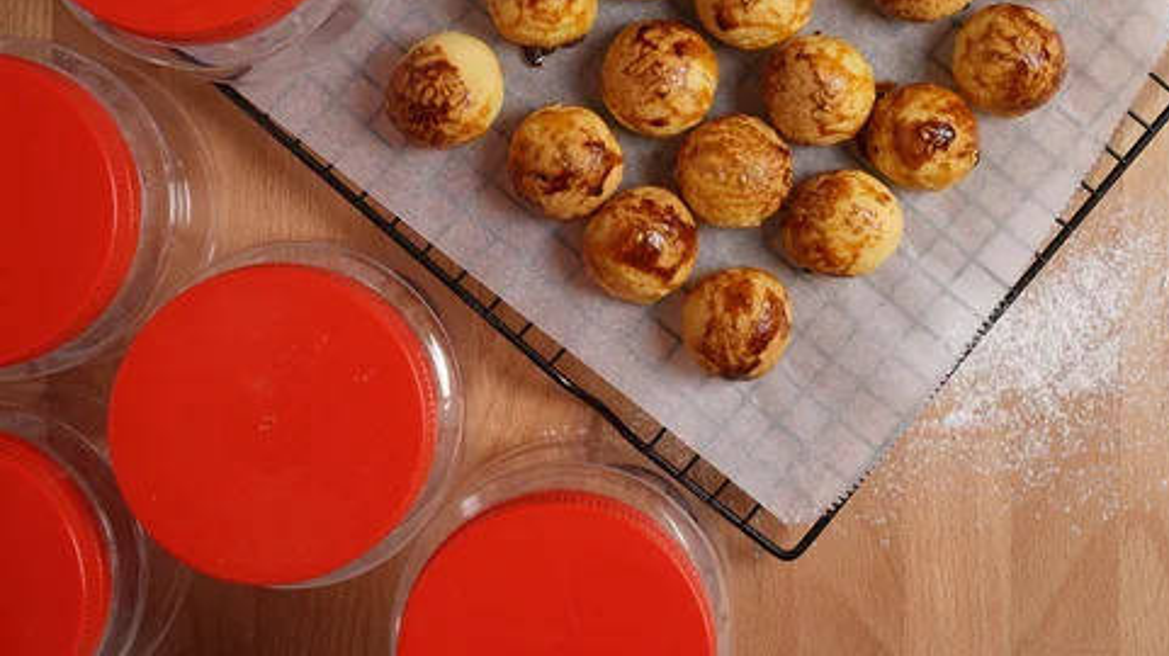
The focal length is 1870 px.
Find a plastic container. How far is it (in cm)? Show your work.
Pixel: (287, 416)
Edge pixels: (134, 511), (438, 324)
Size in the image = √((438 - 134)² + (511 - 324)²) = 357 px
Real size ≈ 9.8 cm
Depth = focal length × real size / size in the image = 1870 × 9.8 / 357 = 51.3 cm
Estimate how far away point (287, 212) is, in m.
0.562
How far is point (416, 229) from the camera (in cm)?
54.8
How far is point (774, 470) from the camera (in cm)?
55.1
